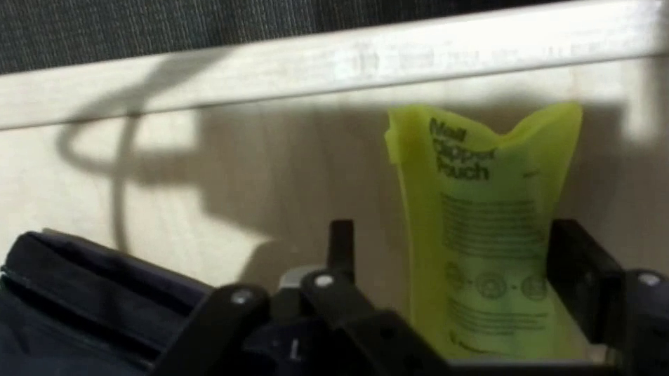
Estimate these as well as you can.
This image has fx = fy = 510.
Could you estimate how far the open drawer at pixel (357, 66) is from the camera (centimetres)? 17.0 centimetres
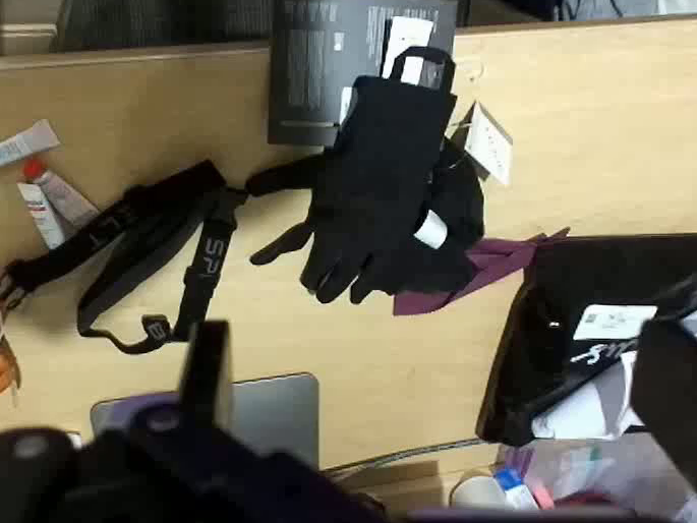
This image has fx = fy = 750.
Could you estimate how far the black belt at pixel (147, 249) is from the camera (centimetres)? 66.5 centimetres
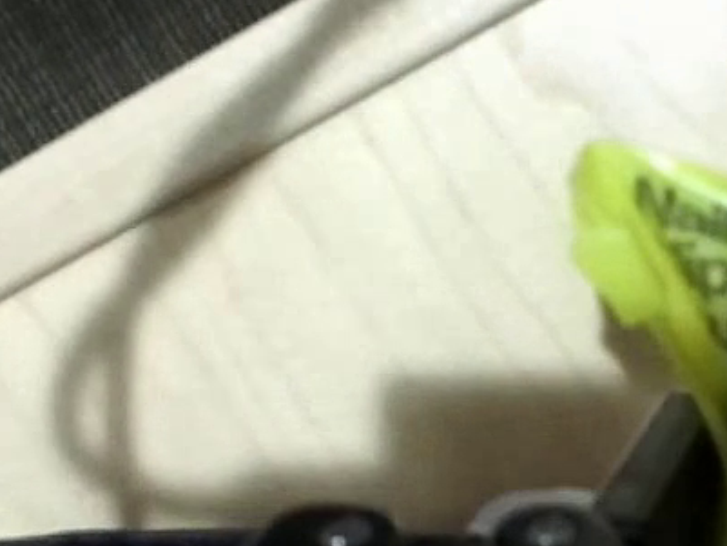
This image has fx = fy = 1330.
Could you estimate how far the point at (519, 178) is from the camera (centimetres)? 22.5 centimetres
